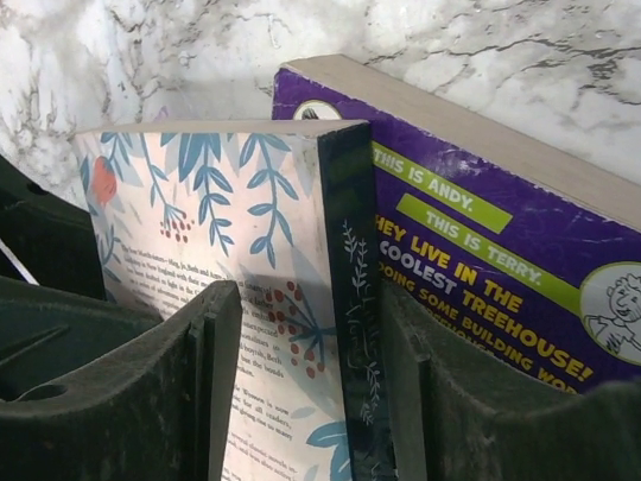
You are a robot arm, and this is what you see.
**Question:** The purple book seen at (532, 260) or the floral book seen at (213, 211): which one is nearer the camera?
a) the floral book b) the purple book
**Answer:** b

**Question:** How far from the floral book seen at (213, 211) is the purple book seen at (532, 260)?
a) 3.6 inches b) 6.7 inches
**Answer:** a

**Question:** How far from the camera would you say pixel (81, 355) is?
a) 4.8 inches b) 7.7 inches
**Answer:** b

**Question:** So how far is pixel (332, 77) from pixel (81, 355)?
a) 3.6 inches b) 5.5 inches
**Answer:** b

**Question:** Which one is deeper in the image, pixel (312, 169) or pixel (106, 428)?
a) pixel (106, 428) b) pixel (312, 169)
**Answer:** b

